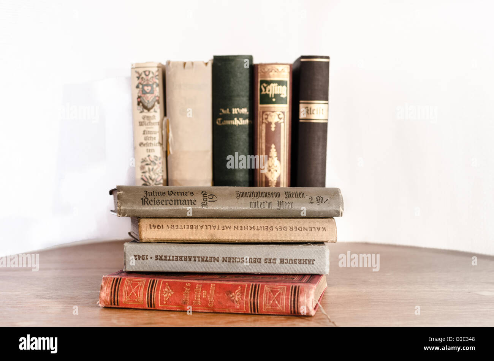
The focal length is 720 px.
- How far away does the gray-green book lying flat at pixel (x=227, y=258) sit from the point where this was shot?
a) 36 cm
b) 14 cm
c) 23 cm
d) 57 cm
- d) 57 cm
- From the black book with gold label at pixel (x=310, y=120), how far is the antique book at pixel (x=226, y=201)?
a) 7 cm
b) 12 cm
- b) 12 cm
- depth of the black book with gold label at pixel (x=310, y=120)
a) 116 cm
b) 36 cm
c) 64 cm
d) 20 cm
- c) 64 cm
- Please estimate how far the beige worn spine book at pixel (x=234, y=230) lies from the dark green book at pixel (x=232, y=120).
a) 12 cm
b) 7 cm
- a) 12 cm
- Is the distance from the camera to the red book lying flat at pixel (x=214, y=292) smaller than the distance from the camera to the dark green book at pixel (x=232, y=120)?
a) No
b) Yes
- b) Yes
